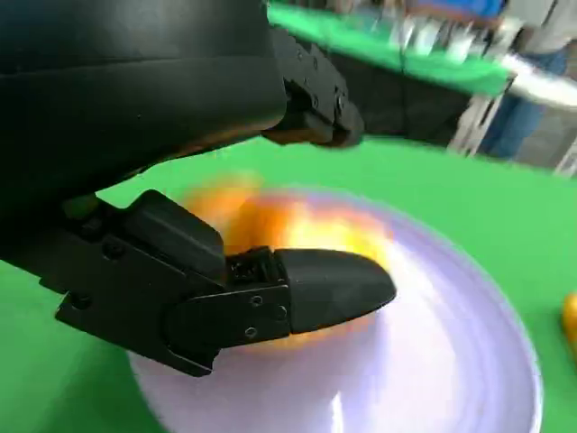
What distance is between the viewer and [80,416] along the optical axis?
0.449 feet

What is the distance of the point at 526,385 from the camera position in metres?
0.158

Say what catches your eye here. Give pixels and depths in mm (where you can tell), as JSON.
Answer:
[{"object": "plate", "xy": [442, 370], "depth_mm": 181}, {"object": "blurred bread", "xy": [288, 226]}]

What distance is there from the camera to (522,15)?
1060 mm

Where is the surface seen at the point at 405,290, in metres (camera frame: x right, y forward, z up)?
(0.071, 0.227, -0.046)

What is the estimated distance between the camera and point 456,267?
0.736ft

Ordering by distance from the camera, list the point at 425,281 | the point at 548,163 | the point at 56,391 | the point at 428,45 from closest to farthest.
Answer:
the point at 56,391, the point at 425,281, the point at 428,45, the point at 548,163

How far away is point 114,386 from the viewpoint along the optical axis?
0.488 ft

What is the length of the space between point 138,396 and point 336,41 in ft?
2.793

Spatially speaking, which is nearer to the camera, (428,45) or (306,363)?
(306,363)

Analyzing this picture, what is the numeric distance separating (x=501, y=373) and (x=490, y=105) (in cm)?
92.1

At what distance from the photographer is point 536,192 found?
1.435 ft

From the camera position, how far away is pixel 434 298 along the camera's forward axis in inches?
8.66

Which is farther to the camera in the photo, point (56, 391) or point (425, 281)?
point (425, 281)

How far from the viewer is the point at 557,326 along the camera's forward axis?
232 mm

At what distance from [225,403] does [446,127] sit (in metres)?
0.956

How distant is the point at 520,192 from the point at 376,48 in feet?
1.823

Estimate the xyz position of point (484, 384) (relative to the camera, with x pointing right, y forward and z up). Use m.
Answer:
(0.092, 0.169, -0.081)
